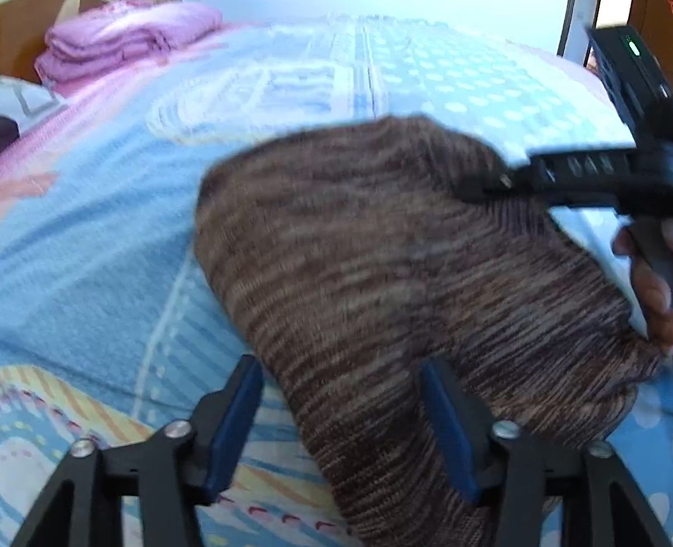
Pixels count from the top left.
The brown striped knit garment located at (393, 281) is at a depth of 0.14 metres.
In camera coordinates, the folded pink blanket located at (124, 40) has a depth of 0.61 metres.
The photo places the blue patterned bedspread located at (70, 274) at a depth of 0.18 metres.
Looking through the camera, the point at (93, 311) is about 0.16 metres away.
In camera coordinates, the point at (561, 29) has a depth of 1.56 metres.
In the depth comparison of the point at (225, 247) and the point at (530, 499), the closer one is the point at (530, 499).
